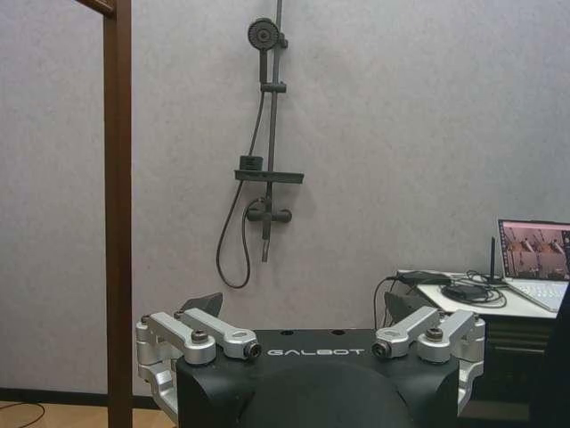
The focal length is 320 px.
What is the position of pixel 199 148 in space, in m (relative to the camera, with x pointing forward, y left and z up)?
(1.435, 0.353, 0.280)

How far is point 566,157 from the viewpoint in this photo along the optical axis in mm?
1412

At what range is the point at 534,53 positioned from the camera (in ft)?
4.53

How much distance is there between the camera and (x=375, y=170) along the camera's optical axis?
1.43 metres

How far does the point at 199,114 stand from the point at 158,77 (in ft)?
0.79

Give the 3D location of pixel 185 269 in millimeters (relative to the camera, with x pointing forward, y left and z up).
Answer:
(1483, 427, -268)

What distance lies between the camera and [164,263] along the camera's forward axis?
1.48 m

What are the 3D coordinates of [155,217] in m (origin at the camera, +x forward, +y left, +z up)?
(1.461, 0.558, -0.026)

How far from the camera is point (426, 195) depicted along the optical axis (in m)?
1.44

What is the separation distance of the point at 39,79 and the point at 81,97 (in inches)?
7.65

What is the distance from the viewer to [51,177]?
142.9 centimetres

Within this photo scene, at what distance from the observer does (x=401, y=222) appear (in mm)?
1449

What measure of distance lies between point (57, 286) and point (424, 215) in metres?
1.71

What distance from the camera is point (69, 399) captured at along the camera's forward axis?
1492mm

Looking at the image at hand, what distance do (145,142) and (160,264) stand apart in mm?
556

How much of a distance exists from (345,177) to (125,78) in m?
0.98

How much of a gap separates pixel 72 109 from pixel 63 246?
616 millimetres

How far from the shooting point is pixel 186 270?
1.48m
